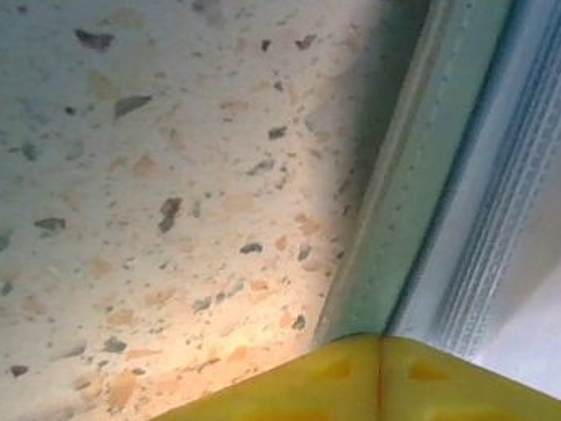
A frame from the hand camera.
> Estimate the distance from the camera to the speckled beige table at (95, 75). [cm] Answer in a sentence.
The distance between the lens and the speckled beige table at (95, 75) is 6.2 cm.
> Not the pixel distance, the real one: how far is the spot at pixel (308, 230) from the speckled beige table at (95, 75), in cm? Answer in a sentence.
The speckled beige table at (95, 75) lies at a distance from the spot at pixel (308, 230) of about 3.5 cm.
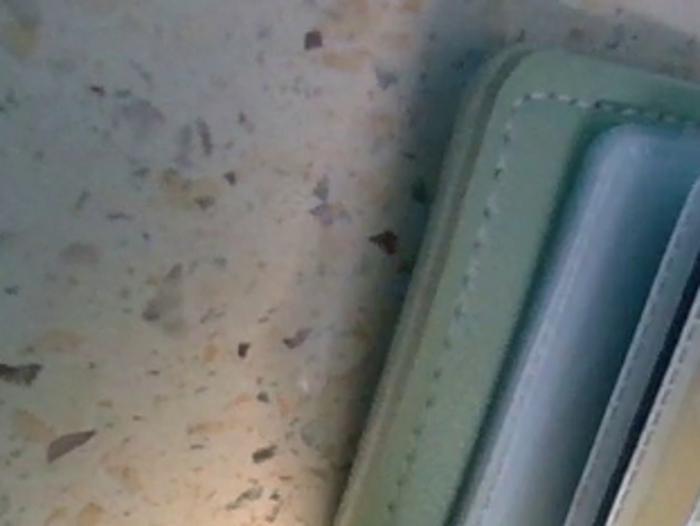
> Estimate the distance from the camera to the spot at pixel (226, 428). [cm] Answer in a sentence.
The distance between the lens and the spot at pixel (226, 428) is 7.4 cm.
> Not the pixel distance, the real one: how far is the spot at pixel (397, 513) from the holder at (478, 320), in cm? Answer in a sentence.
The holder at (478, 320) lies at a distance from the spot at pixel (397, 513) of about 2.0 cm.
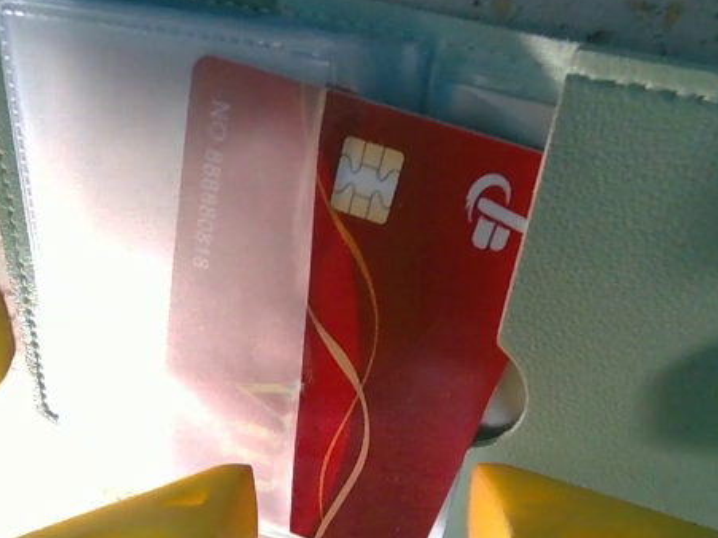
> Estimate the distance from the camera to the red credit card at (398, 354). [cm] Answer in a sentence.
The distance between the lens and the red credit card at (398, 354) is 9.6 cm.
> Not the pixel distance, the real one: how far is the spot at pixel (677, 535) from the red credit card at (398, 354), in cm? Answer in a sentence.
The red credit card at (398, 354) lies at a distance from the spot at pixel (677, 535) of about 4.3 cm.
